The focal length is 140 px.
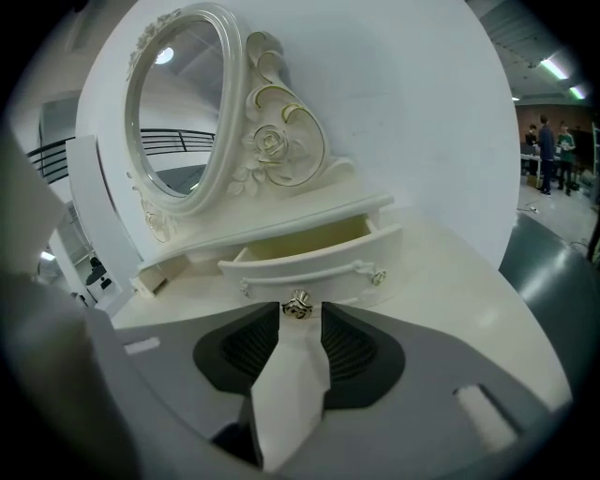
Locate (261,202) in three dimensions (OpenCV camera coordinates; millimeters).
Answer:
(-79, -70, 271)

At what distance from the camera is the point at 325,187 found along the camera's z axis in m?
0.234

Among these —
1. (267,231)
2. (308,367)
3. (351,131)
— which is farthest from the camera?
(351,131)

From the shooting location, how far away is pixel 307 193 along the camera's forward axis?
24.2 cm

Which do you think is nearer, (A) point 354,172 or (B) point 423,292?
(B) point 423,292

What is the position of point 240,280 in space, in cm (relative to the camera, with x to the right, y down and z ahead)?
(-5.8, 4.2, 12.7)

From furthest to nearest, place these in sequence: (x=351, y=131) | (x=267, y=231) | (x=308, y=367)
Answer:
(x=351, y=131) → (x=267, y=231) → (x=308, y=367)

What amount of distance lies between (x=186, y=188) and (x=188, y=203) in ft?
0.231

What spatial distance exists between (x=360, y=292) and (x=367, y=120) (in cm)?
25.7

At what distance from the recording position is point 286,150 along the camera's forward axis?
0.206 m

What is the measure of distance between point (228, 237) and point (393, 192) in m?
0.285

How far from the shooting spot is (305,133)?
19.5 cm

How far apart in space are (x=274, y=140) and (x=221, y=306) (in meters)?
0.276

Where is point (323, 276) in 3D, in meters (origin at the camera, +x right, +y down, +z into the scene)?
(0.018, 0.030, 0.108)

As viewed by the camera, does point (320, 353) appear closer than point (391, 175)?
Yes

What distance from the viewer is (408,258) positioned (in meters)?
0.155

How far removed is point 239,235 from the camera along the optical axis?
0.520ft

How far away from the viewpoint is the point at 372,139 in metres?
0.194

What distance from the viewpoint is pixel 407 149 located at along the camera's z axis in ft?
0.623

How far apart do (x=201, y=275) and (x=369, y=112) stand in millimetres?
499

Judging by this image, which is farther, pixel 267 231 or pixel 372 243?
pixel 267 231

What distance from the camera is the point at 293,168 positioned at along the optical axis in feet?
0.738

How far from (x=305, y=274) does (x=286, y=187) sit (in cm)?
18.3
